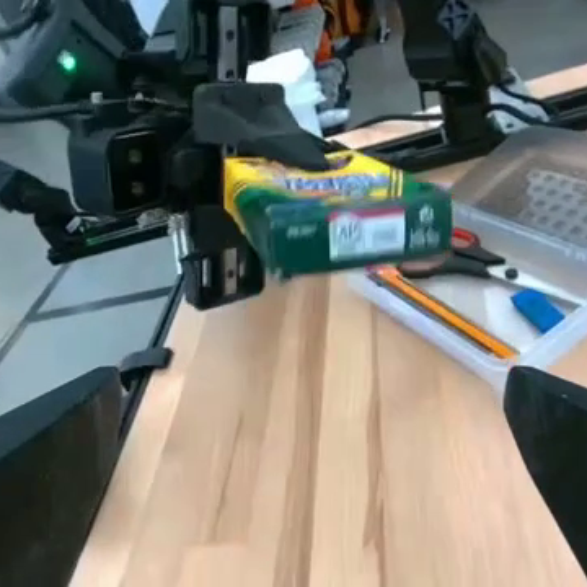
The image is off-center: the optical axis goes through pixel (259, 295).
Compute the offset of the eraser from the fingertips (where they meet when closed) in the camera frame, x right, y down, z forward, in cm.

(20.2, -1.2, 30.1)

